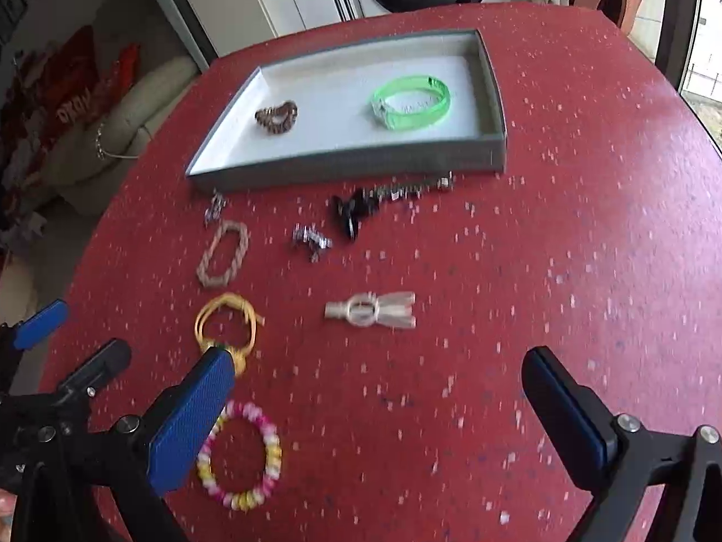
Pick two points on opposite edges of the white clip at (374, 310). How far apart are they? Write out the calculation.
Real span: about 5.5 cm
Opposite edges: (324, 310), (413, 310)
Span in pixels = 413 - 324 = 89 px
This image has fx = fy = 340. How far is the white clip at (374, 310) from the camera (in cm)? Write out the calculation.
Depth = focal length * real span / span in pixels = 340 * 5.5 / 89 = 21.0 cm
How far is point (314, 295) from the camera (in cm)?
22.9
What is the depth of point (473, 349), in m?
0.184
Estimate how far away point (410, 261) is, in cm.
22.5
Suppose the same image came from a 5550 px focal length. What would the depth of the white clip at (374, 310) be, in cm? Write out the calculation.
Depth = focal length * real span / span in pixels = 5550 * 5.5 / 89 = 343.0 cm
